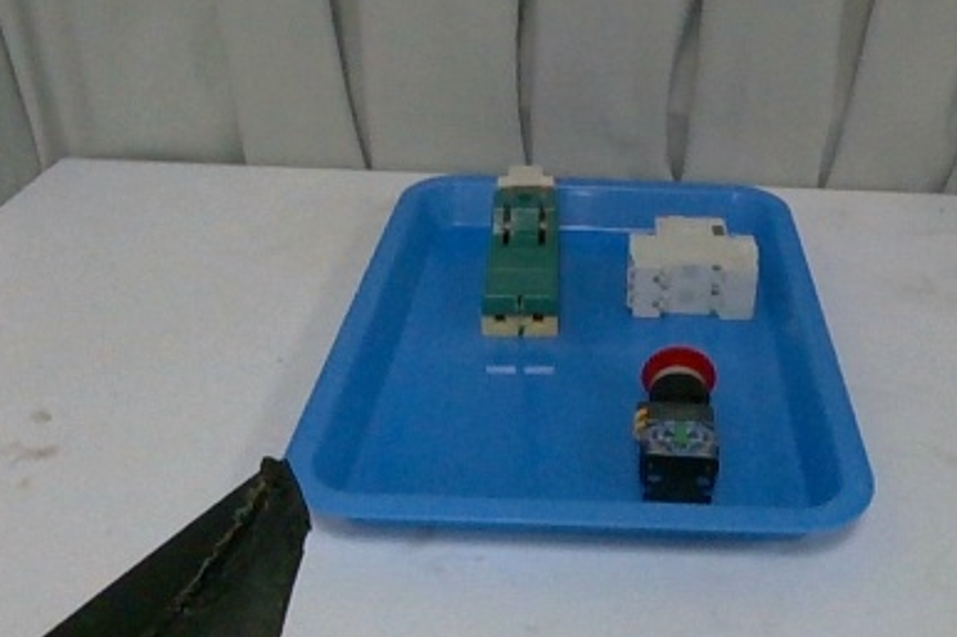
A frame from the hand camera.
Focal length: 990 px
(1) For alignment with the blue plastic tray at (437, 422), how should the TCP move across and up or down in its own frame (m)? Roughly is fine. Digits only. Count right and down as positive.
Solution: (-0.09, 0.26)
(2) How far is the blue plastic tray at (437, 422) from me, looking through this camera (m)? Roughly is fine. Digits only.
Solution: 0.52
